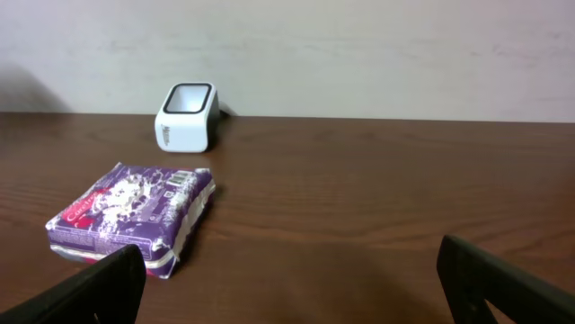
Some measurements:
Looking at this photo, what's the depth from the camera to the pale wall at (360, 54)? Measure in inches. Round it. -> 21 in, roughly.
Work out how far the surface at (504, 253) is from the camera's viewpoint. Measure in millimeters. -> 297 mm, roughly.
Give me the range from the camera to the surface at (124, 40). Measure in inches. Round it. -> It's roughly 22 in from the lens.
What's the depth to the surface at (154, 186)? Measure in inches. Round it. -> That's 12 in.
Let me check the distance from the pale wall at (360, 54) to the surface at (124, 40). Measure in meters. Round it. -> I get 0.45 m.
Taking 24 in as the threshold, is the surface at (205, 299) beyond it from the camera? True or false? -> False
